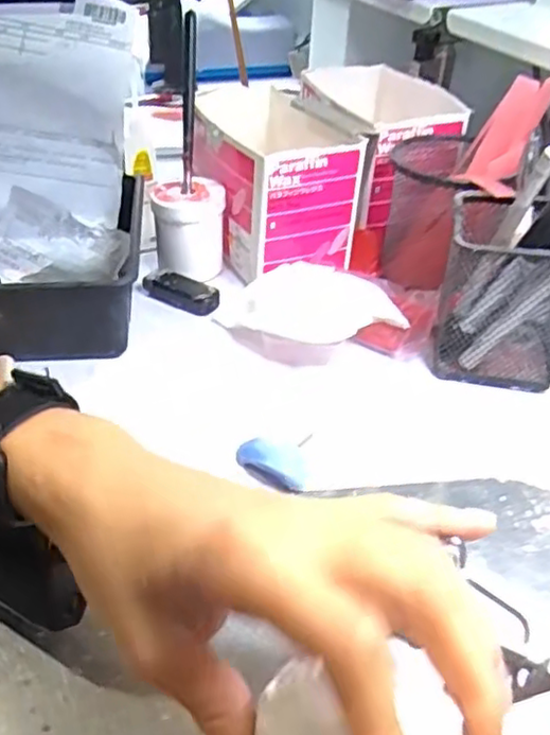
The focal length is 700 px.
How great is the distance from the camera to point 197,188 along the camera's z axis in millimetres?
530

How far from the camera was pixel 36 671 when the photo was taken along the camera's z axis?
285mm

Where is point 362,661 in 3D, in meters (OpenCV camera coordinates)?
(0.021, 0.073, 0.174)

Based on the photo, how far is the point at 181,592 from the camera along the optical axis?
0.209 meters

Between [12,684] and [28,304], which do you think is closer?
[12,684]

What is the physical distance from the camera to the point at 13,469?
0.244 meters

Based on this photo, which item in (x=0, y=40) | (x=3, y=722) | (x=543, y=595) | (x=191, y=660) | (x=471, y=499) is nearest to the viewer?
(x=191, y=660)

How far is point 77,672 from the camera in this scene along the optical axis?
285 millimetres

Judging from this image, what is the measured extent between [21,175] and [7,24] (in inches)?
4.23

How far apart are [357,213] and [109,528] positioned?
0.382m

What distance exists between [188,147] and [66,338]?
17.5cm

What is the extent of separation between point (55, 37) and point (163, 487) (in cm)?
41.2

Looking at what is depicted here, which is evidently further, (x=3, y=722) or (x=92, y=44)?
(x=92, y=44)

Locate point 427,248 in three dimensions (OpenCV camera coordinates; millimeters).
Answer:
(110, -87, 537)

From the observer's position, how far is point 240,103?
0.652m

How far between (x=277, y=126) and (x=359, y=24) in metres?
0.185

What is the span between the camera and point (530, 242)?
0.403 metres

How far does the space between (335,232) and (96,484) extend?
1.137 feet

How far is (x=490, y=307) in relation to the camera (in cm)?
44.6

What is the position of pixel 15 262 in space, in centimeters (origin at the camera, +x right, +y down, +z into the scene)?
(-20.8, -8.4, 54.0)

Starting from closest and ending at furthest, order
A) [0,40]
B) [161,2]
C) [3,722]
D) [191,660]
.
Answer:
[191,660] < [3,722] < [0,40] < [161,2]

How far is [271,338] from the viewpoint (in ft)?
1.525

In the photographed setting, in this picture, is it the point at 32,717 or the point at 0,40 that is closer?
the point at 32,717
